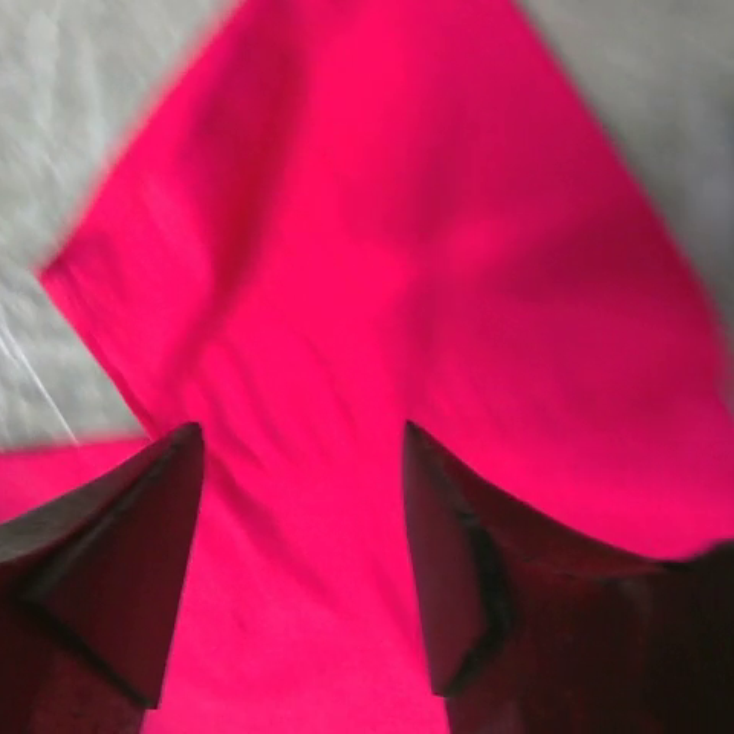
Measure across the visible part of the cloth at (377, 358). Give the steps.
Actual size ≈ 20.6 cm
Edge pixels: (136, 414), (698, 285)
Size in pixels = √((698 − 136)² + (414 − 285)²) = 577 px
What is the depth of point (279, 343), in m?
0.216
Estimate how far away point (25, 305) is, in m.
0.264
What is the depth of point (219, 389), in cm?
23.5
